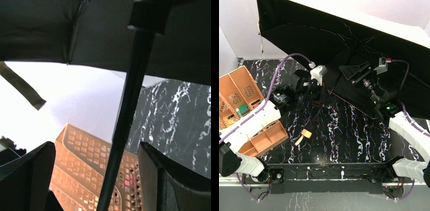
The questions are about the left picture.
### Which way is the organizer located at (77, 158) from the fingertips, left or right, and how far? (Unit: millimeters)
66 mm to the left

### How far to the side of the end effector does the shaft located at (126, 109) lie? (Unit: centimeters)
2.0 cm to the right

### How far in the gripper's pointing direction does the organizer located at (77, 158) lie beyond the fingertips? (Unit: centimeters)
approx. 20.4 cm

